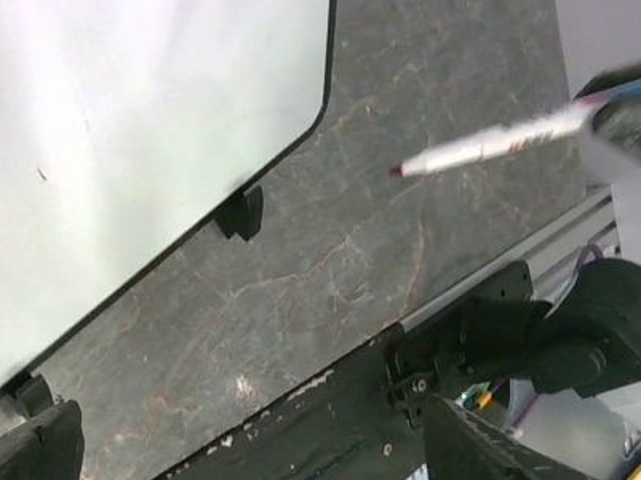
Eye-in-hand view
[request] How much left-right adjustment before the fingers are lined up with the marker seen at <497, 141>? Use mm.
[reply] 90 to the right
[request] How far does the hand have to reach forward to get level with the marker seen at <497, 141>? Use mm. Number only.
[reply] 120
